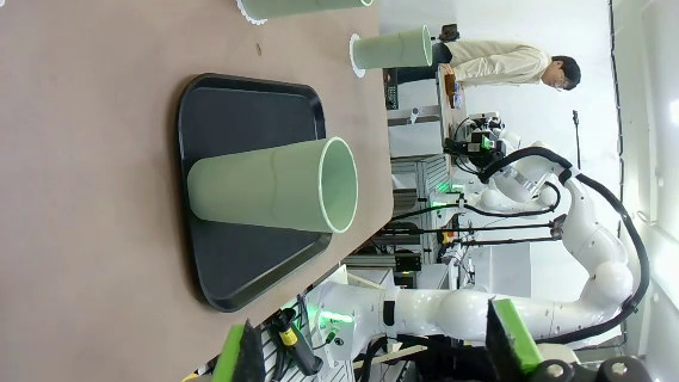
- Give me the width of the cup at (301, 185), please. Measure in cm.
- 7.0 centimeters
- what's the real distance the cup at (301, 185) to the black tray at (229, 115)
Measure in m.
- 0.193 meters
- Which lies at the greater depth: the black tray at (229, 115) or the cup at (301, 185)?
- the black tray
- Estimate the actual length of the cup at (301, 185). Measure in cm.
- 17.0 centimeters
